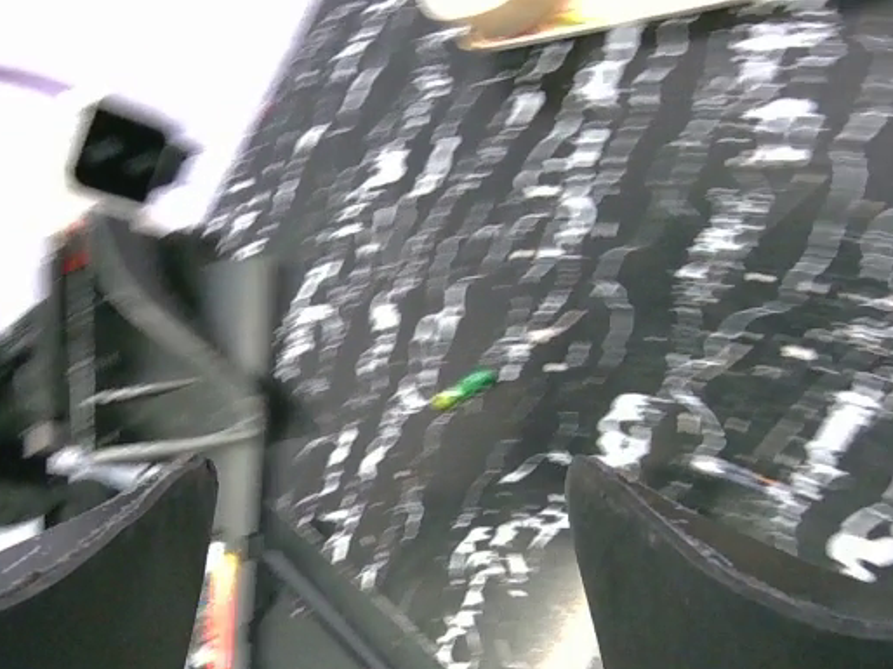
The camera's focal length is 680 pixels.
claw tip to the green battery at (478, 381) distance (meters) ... 0.314
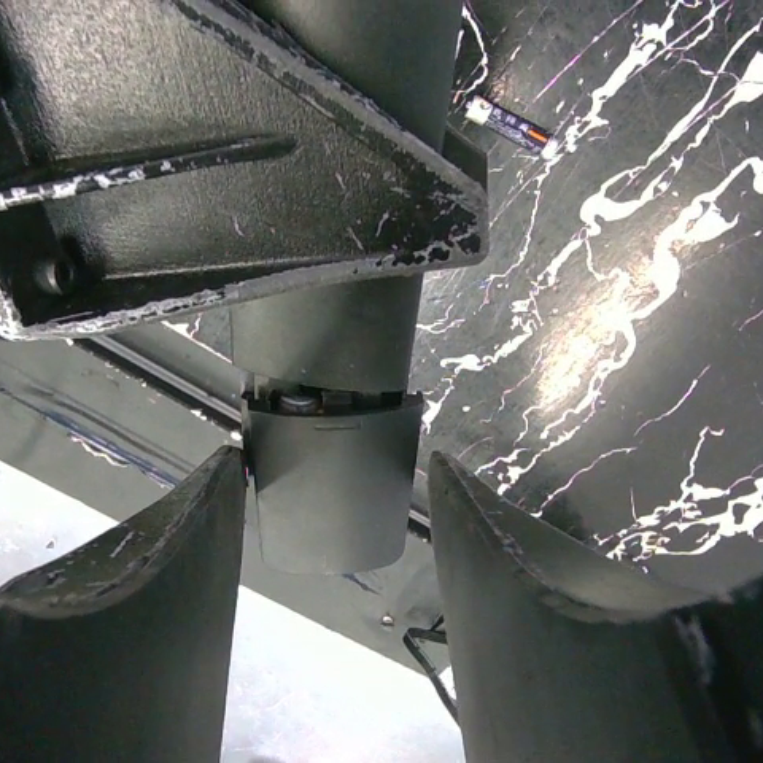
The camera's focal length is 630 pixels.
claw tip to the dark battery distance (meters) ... 0.194
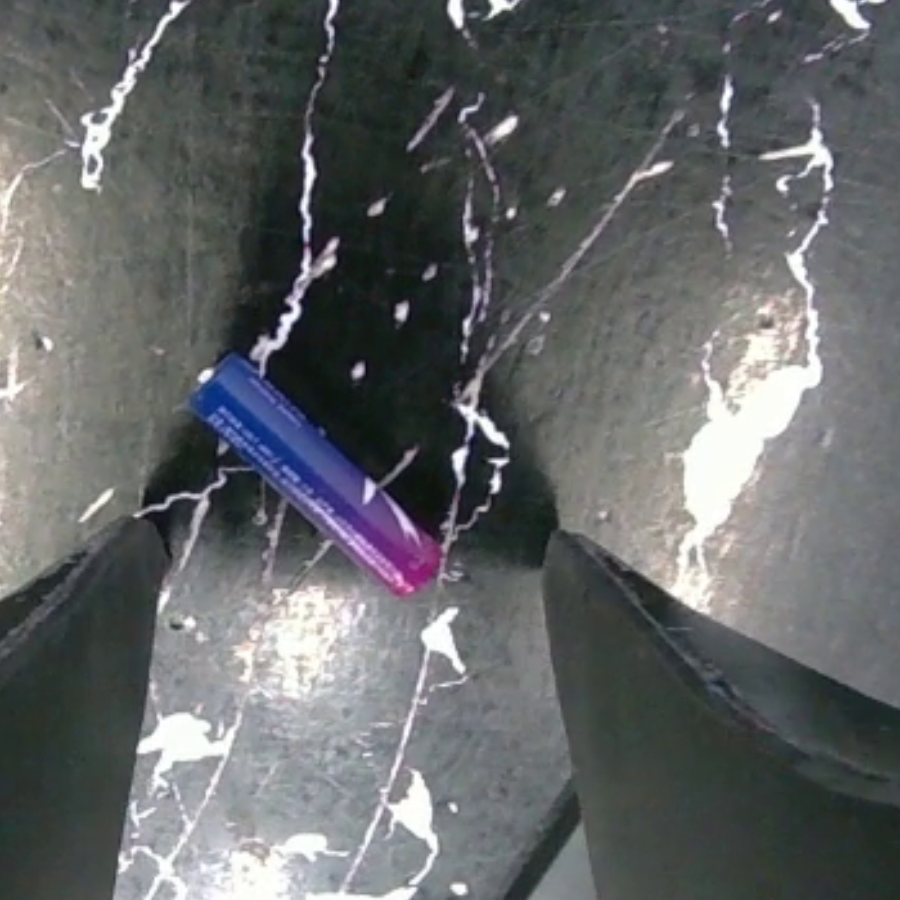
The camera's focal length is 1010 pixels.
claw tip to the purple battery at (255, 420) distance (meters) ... 0.027
